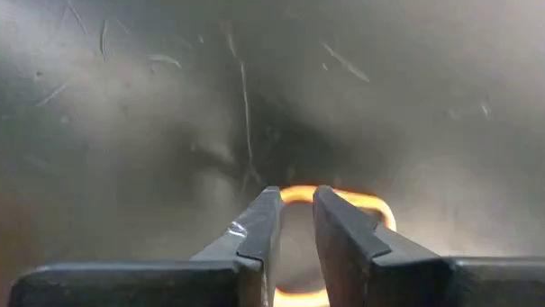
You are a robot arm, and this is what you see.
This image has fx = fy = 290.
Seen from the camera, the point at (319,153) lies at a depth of 5.3 inches.
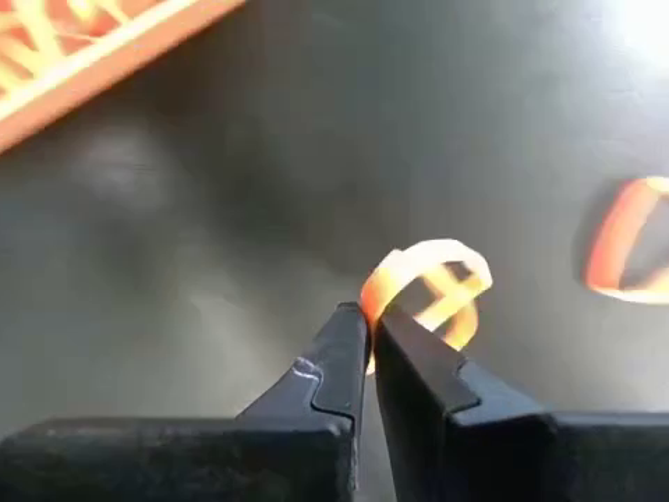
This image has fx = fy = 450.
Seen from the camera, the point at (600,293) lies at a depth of 8.7 inches.
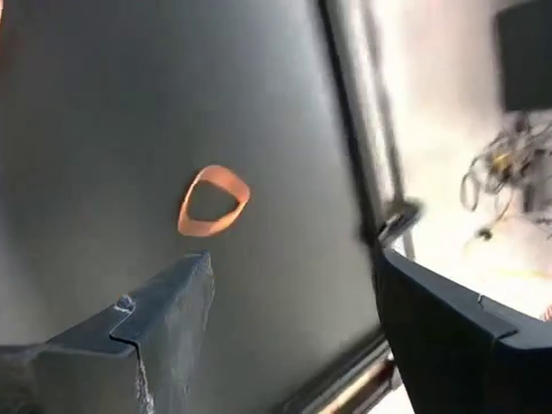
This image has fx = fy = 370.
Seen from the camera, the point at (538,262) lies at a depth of 109.7 inches.
